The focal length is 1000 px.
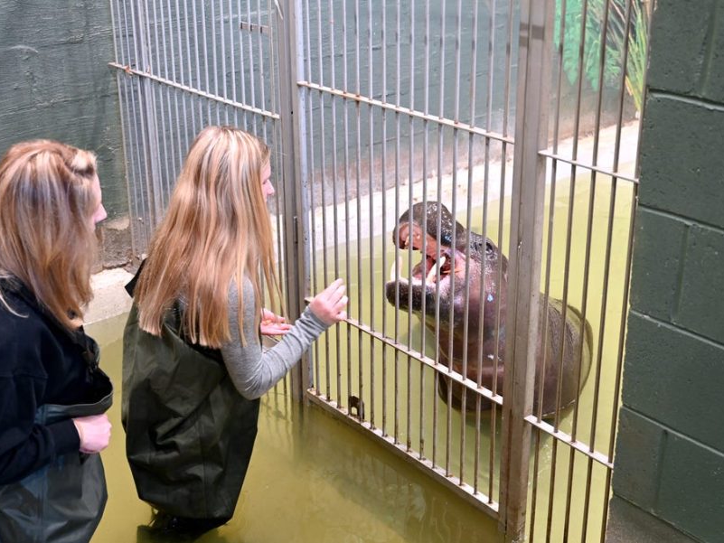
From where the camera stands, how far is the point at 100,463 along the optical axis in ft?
8.96

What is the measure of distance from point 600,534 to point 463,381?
2.26 ft

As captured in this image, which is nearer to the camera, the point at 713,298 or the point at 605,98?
the point at 713,298

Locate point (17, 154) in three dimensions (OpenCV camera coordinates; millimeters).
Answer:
(-806, -273, 2320)

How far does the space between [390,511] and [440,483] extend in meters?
0.22

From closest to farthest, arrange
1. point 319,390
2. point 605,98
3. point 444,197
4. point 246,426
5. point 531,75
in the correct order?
1. point 531,75
2. point 246,426
3. point 319,390
4. point 444,197
5. point 605,98

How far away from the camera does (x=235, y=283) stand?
2.82 meters

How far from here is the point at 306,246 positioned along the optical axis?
3954 millimetres

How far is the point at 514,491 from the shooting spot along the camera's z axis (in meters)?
3.32

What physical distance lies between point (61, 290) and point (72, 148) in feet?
1.19

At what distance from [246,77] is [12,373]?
2985mm

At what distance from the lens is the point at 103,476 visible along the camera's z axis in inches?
108

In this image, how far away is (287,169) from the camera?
3.79m

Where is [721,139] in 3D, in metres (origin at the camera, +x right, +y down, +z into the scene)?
(0.70, -0.26, 1.95)

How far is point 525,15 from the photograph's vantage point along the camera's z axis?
2676mm

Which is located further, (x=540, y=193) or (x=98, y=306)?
(x=98, y=306)

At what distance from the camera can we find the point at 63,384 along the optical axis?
7.86 ft

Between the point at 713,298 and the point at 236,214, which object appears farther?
the point at 236,214

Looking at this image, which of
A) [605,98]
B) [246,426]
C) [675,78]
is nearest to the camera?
[675,78]

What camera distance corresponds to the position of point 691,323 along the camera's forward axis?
6.99 feet

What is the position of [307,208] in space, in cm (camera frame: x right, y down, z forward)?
(-21, -25, 388)

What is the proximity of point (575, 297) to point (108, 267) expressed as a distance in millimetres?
2438

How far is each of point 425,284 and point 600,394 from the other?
4.81 ft
